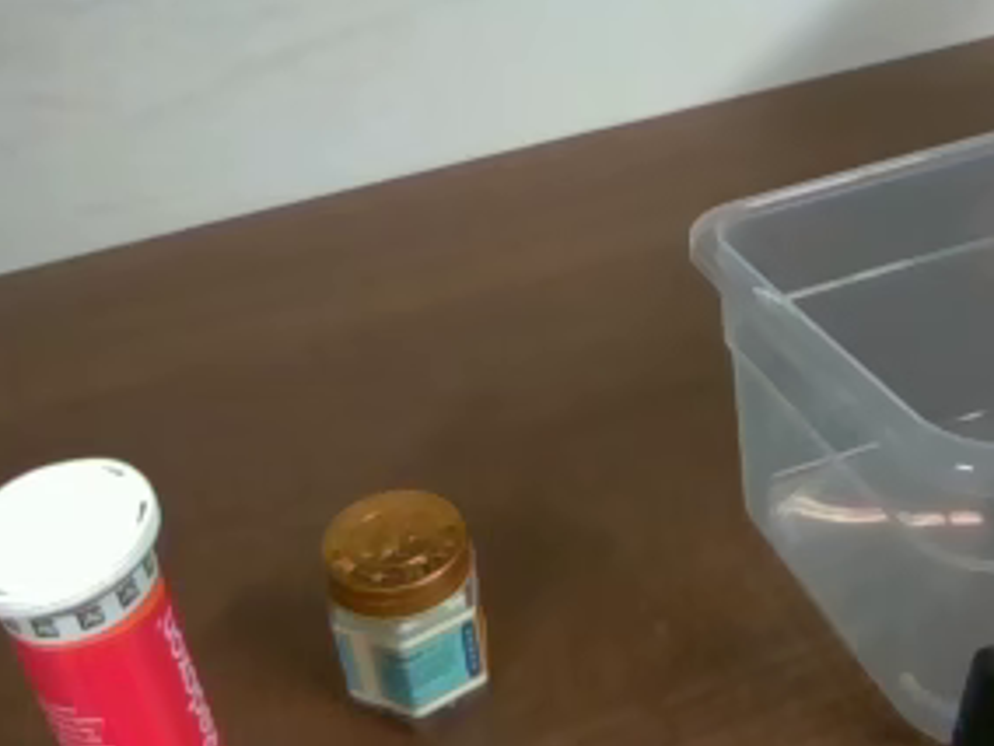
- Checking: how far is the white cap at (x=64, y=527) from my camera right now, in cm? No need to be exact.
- I'd estimate 18cm.
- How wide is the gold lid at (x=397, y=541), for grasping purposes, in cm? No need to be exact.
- roughly 4cm
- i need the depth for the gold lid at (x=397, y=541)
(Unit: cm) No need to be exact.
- Its depth is about 29cm.
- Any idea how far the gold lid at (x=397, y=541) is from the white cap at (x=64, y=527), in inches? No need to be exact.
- roughly 5in
